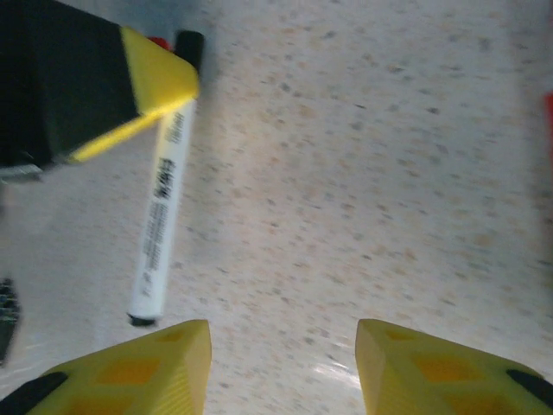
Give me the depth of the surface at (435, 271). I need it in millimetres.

117 millimetres

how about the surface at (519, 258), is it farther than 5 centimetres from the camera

Yes

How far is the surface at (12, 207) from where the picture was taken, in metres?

0.414 metres

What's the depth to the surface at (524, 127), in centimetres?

9.9 centimetres

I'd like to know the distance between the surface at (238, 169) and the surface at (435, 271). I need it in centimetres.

10.1 centimetres

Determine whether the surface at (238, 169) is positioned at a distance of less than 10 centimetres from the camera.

No

